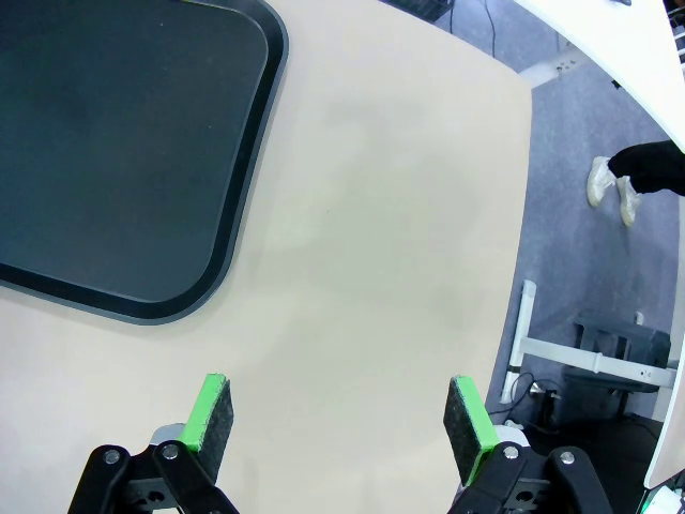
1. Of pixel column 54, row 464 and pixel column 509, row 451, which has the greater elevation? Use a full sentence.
The one that's higher is pixel column 509, row 451.
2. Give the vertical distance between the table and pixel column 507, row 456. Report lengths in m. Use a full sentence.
Measured up from the table, pixel column 507, row 456 is at 0.212 m.
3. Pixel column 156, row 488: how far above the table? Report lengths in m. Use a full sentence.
Pixel column 156, row 488 is 0.189 m above the table.
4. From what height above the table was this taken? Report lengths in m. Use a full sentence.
The camera is 0.279 m above the table.
